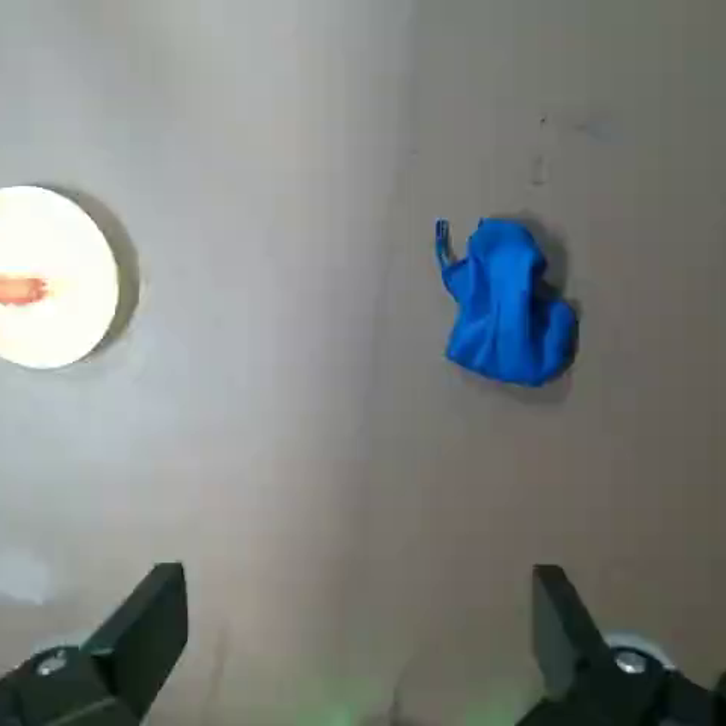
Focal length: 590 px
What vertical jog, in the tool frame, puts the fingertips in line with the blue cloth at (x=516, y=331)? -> 4.1 centimeters up
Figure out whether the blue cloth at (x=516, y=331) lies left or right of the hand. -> right
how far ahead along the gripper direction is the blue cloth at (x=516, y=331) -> 39.3 centimeters
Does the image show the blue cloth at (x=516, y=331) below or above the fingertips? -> above
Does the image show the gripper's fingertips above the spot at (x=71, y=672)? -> yes
